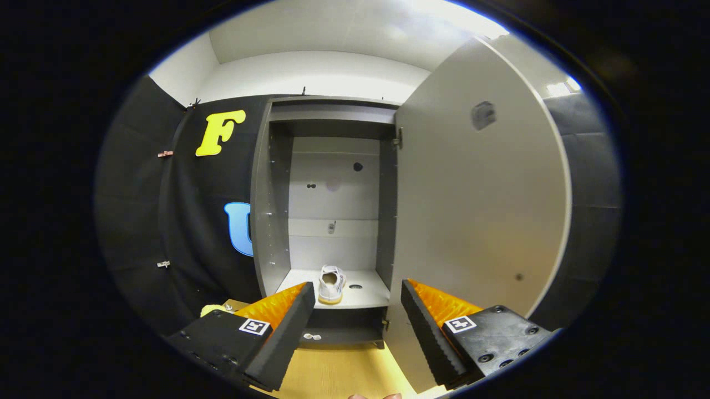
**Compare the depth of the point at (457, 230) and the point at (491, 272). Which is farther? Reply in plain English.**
Farther: the point at (457, 230)

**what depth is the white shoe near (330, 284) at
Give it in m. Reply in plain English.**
It's about 0.490 meters away.

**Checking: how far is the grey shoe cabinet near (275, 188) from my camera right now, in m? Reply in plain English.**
Depth: 0.521 meters.

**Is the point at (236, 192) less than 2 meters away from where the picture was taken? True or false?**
true

